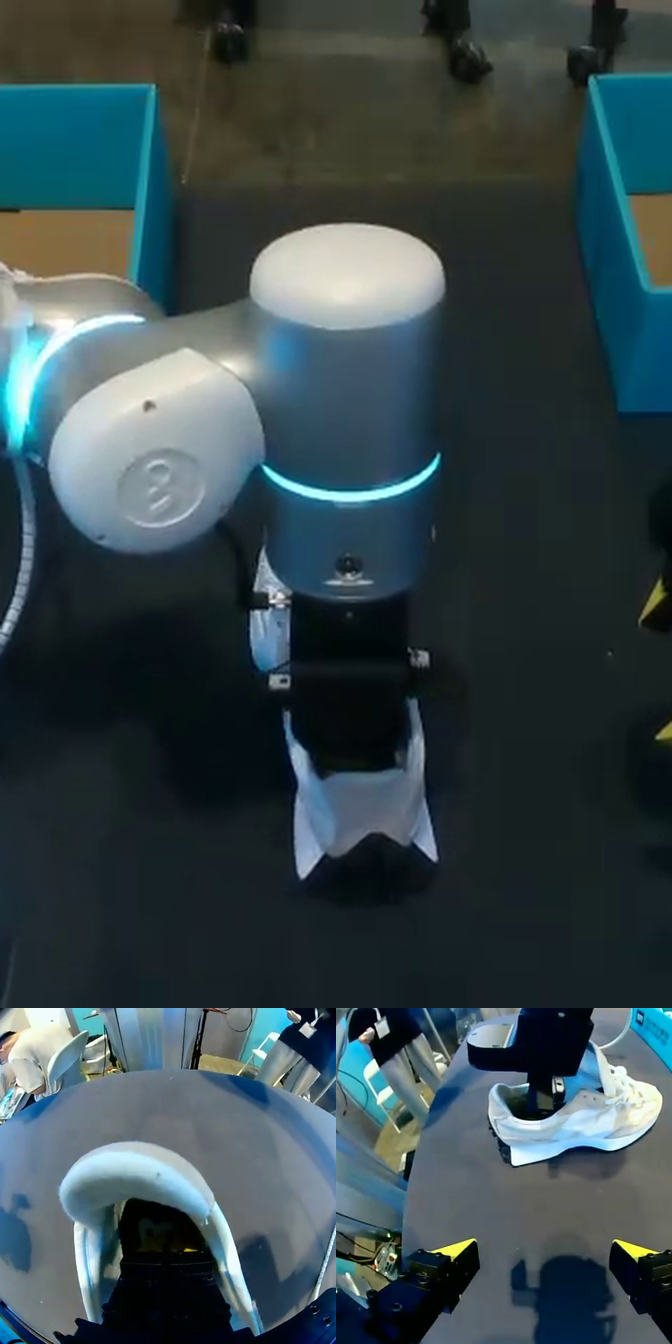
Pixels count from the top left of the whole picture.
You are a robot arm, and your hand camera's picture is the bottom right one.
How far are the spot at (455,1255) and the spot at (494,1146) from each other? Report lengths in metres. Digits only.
0.252
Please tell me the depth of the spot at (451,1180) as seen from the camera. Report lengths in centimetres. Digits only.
32.7
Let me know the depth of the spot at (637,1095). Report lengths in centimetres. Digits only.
20.1
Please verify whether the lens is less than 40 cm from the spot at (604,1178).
yes
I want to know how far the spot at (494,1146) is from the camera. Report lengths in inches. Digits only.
12.8
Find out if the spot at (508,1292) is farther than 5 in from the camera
yes
